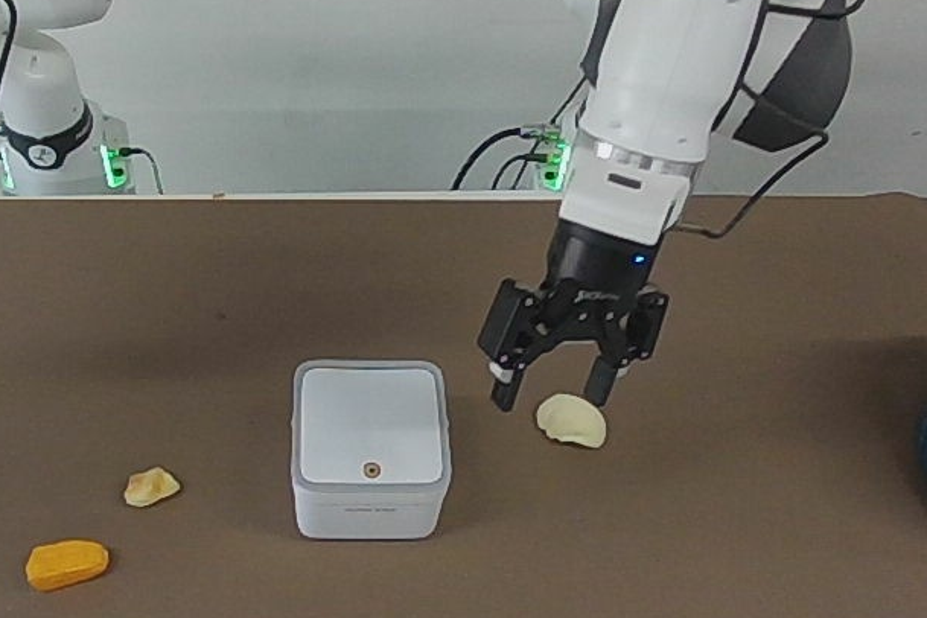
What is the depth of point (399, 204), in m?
1.24
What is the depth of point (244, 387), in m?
1.06
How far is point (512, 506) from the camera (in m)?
0.99
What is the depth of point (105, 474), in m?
0.99
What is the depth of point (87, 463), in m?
1.00
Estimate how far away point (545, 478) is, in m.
1.00
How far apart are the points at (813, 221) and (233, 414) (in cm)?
80.7
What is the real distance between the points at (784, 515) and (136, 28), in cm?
139.0
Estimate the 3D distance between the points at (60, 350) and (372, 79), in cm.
102.2
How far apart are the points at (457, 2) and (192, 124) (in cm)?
58.5
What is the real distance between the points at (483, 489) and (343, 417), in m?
0.20
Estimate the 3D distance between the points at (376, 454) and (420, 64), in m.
1.18
